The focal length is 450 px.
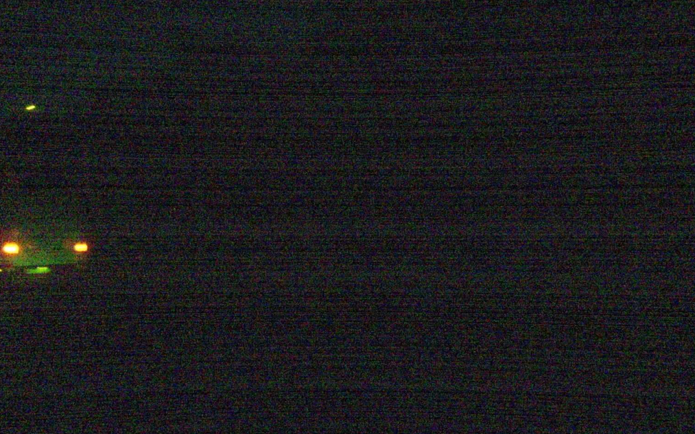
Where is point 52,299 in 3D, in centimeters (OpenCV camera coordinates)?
(-738, 197, 1108)

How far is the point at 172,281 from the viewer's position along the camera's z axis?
52.2 feet

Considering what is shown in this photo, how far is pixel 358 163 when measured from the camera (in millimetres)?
20757

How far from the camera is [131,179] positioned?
90.2 feet

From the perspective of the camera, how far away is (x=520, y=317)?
8738 millimetres

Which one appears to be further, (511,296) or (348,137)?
(348,137)

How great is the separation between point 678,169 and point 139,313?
14203 millimetres

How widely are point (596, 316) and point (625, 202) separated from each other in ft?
20.7

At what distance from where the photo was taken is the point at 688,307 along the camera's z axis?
30.7ft

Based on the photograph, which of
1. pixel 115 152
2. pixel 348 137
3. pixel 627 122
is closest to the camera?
pixel 627 122

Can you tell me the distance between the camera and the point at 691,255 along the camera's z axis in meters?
12.5

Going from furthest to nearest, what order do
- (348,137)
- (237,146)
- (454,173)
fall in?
(237,146), (348,137), (454,173)

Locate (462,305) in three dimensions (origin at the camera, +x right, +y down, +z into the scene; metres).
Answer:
(2.62, 1.94, 10.29)

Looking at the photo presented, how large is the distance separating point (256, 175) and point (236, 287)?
1037 cm

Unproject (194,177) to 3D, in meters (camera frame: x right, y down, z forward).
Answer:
(-8.90, -2.23, 26.26)

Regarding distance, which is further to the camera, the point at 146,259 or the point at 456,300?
the point at 146,259

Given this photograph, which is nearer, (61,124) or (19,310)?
(19,310)

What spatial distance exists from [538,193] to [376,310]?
8038 mm

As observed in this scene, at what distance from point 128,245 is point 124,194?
309 cm

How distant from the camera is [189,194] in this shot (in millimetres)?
24722

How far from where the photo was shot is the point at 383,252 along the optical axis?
17.8 meters

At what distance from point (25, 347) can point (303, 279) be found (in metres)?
8.94

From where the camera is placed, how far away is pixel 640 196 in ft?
45.0
